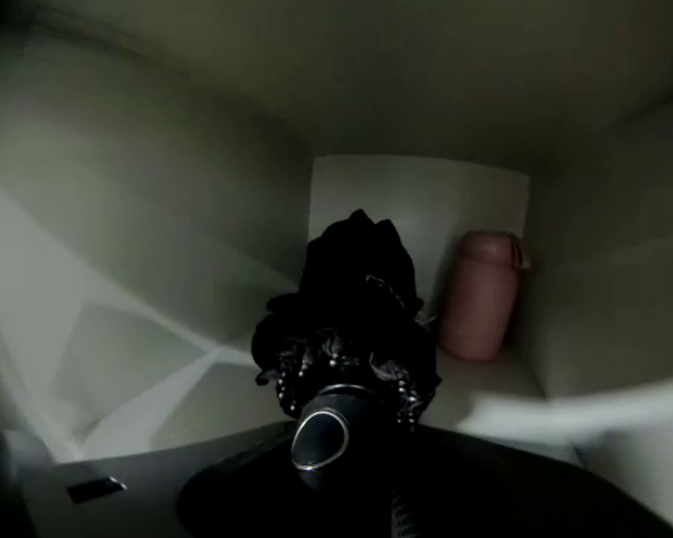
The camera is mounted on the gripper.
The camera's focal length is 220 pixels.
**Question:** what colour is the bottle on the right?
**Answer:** dull pink

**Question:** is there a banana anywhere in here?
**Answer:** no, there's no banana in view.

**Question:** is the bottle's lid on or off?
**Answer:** on, it looks closed

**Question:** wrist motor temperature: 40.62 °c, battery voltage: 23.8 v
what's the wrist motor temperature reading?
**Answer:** the wrist motor is at 40.62 °c.

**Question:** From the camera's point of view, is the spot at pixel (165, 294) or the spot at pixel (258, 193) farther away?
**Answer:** the spot at pixel (258, 193)

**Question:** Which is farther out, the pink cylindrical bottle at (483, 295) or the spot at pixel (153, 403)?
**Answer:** the pink cylindrical bottle at (483, 295)

